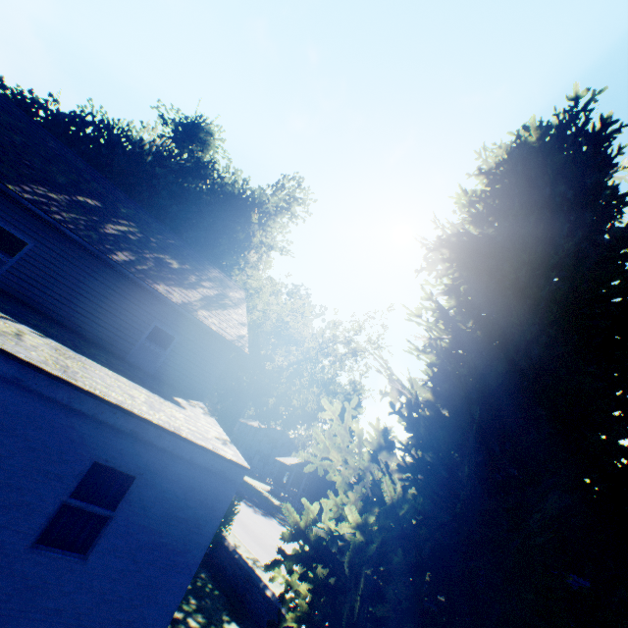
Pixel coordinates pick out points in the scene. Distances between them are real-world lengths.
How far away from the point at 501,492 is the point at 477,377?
2.13 metres

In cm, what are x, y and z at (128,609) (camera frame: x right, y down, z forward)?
(-345, 549, 583)

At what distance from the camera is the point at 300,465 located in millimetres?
41188

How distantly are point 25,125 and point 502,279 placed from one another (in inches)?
715

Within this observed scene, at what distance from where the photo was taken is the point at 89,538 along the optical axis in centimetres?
580

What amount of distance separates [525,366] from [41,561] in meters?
8.59

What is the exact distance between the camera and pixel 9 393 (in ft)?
16.9

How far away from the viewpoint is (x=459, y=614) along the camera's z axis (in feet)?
12.0

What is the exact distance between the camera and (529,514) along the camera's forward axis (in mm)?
3836

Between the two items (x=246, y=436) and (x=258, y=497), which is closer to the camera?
(x=258, y=497)

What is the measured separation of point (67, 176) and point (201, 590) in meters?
15.1

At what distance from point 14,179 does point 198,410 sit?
8.91m

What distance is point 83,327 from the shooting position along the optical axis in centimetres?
990

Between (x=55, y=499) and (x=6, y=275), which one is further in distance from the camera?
(x=6, y=275)

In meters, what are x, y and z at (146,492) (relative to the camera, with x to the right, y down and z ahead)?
(-3.30, 3.52, 6.20)

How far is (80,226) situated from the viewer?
10328 millimetres

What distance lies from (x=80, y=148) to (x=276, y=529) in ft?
101

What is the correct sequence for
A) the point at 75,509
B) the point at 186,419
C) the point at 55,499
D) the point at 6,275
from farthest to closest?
1. the point at 6,275
2. the point at 186,419
3. the point at 75,509
4. the point at 55,499

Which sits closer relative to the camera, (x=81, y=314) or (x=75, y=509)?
(x=75, y=509)

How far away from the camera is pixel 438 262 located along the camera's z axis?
9094 millimetres

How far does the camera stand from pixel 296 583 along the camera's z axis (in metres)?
6.00

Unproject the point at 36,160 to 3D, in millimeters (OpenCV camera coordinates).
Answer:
(-9994, -5536, 11320)

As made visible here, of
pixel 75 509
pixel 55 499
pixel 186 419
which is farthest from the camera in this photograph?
pixel 186 419
